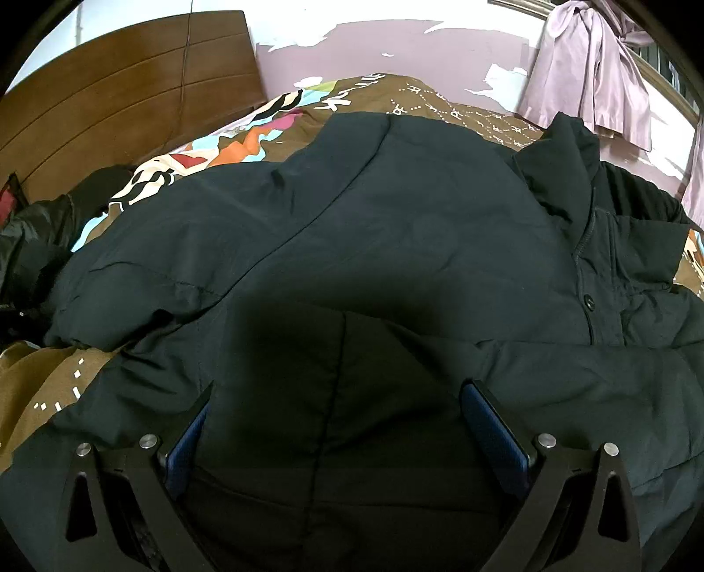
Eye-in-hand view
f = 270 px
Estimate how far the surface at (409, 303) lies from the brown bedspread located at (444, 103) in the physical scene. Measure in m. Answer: 0.574 metres.
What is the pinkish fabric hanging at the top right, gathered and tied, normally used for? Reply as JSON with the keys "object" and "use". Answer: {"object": "curtain", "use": "covering a window to block light and give privacy"}
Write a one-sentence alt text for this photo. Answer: A black jacket lies spread out on a bed with a patterned cover, with a gripper's two fingers reaching in from the bottom edge.
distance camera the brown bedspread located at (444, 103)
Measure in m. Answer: 0.440 metres.
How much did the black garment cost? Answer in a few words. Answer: Can't tell from the photo.
